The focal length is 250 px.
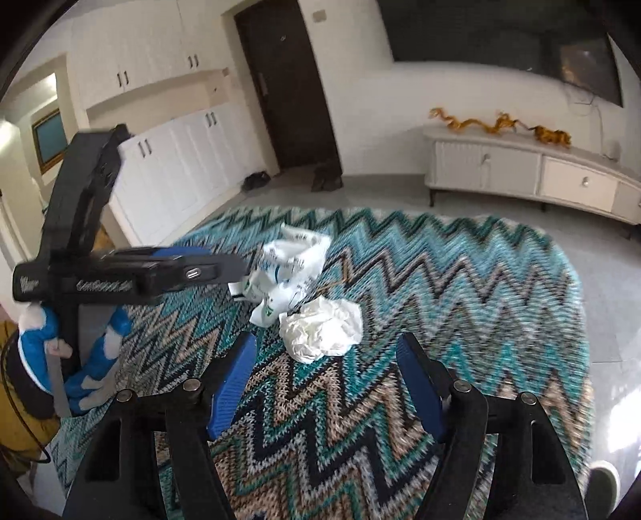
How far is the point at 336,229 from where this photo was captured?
1.051ft

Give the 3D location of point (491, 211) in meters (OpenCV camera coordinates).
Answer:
(0.855, -0.312, 1.036)

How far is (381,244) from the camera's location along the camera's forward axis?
0.275 meters

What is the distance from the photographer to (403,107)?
3.734 feet

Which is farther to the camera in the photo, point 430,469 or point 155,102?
point 155,102

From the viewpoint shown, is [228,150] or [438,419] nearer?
[438,419]

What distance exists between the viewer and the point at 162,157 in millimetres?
1433

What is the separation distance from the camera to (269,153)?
2343 millimetres

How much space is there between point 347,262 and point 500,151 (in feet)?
3.745

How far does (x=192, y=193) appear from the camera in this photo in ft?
5.835

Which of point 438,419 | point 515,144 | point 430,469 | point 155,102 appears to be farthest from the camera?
point 155,102

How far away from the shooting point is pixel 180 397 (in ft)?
0.207

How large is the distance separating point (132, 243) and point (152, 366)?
5.525 ft

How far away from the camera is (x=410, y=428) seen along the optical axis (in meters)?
0.126

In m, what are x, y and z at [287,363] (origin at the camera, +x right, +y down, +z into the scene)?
(-0.030, 0.072, 0.186)

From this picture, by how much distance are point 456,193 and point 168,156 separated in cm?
202.7
